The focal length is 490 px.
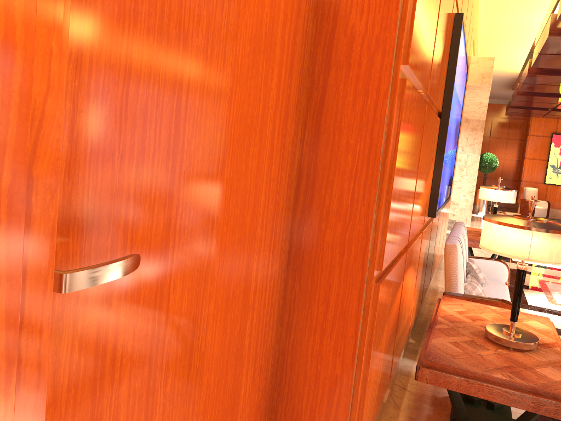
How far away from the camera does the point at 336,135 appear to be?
6.14 ft

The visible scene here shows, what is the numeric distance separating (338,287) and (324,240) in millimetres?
190

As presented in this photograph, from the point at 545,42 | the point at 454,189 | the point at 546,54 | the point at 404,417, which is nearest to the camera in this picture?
the point at 404,417

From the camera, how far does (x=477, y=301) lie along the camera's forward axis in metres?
3.53

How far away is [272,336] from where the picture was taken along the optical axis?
6.33 ft

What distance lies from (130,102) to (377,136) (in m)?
1.06

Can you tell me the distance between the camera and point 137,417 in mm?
1149

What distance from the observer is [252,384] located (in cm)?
181

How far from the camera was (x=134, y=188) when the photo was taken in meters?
1.03

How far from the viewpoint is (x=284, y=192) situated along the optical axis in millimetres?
1846

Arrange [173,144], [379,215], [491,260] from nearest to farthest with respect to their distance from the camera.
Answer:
[173,144] < [379,215] < [491,260]

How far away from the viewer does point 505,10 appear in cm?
823

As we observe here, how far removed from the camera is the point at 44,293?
15.6 inches

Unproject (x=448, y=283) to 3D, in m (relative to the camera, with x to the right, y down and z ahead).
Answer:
(1.28, 0.70, 3.69)

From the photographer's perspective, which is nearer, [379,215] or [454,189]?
[379,215]

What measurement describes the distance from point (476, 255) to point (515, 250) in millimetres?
6339

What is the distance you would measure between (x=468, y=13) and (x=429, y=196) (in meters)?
2.36

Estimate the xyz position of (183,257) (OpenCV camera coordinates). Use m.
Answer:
(-0.25, 0.17, 1.25)

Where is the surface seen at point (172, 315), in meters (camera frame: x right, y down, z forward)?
(-0.27, 0.32, 1.23)

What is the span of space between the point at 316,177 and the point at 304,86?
36cm

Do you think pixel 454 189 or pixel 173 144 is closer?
pixel 173 144

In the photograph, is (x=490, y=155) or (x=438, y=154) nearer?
(x=438, y=154)

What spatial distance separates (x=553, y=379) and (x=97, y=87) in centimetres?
234
